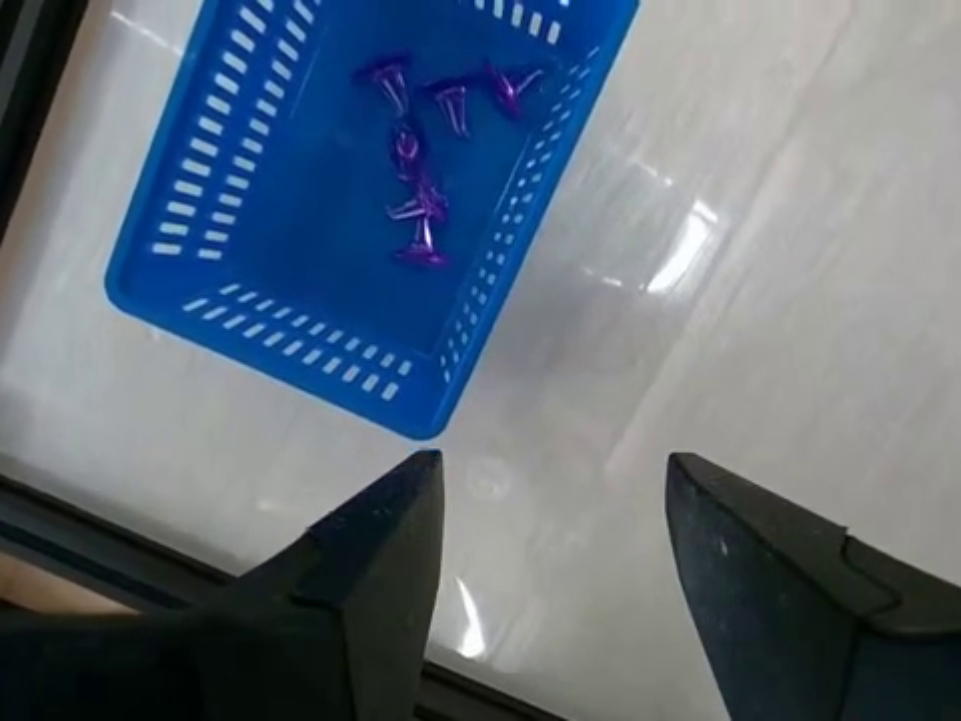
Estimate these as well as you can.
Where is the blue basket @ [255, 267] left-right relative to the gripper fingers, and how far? left 10.2 cm
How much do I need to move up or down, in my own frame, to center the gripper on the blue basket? up 0.7 cm
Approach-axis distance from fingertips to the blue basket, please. 14.5 cm
